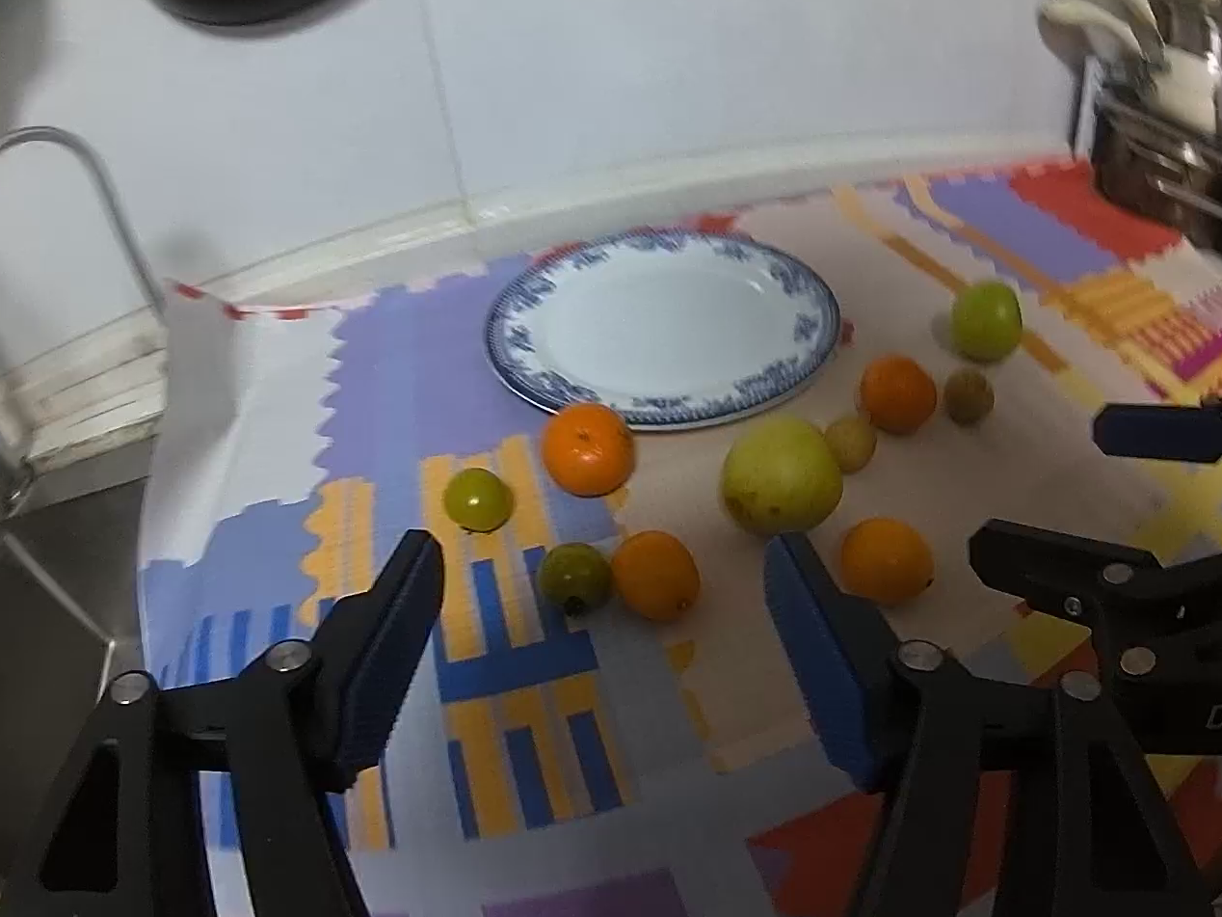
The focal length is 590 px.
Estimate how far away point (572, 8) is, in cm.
36.0
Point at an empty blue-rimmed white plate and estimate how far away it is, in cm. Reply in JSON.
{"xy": [804, 290], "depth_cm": 36.9}
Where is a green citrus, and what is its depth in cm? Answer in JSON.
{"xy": [573, 577], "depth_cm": 21.3}
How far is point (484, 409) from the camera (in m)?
0.329
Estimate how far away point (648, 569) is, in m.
0.207
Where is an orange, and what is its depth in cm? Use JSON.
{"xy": [653, 574], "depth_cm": 20.6}
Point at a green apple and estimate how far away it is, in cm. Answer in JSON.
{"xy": [986, 319], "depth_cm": 28.8}
